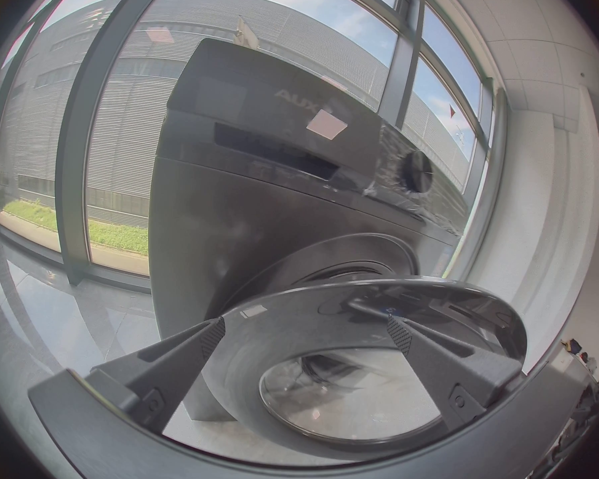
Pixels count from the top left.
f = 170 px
**Question:** distance from camera to pixel 420,110?
A) 1464 mm
B) 2559 mm
C) 479 mm
D) 837 mm
**Answer:** D

**Question:** Is it pixel 335,103 or pixel 212,117 that's closer to the camera?
A) pixel 335,103
B) pixel 212,117
**Answer:** B

**Question:** how far away is pixel 177,217 from the camera in this shot
A) 227 mm
B) 607 mm
C) 371 mm
D) 139 mm
**Answer:** D

**Question:** Where along the depth axis is pixel 161,317, counting from the camera?
A) 173 mm
B) 277 mm
**Answer:** A

